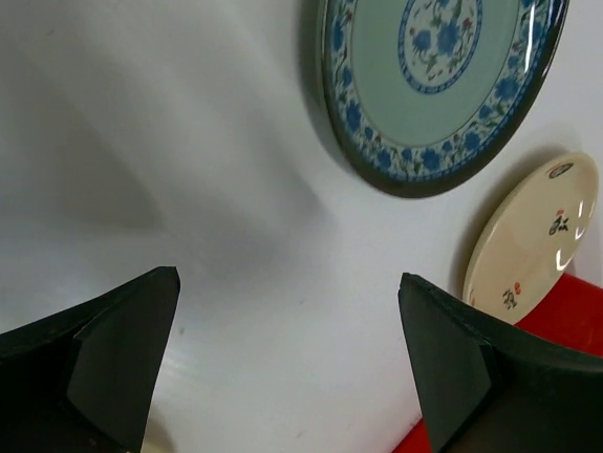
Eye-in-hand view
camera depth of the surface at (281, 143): 17 centimeters
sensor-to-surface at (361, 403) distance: 30 centimeters
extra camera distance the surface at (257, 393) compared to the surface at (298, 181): 5 centimeters
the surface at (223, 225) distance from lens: 17 centimeters
